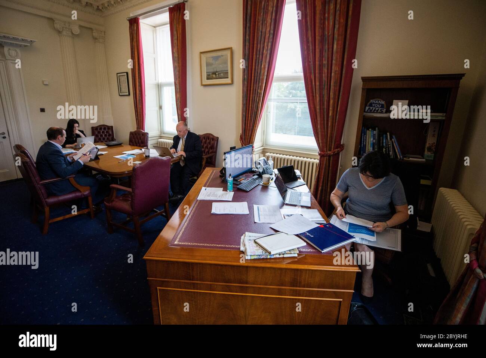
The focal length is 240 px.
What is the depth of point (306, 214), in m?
1.882
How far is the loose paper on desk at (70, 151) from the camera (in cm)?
393.6
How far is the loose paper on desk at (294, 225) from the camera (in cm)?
163.1
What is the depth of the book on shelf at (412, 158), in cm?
260.7
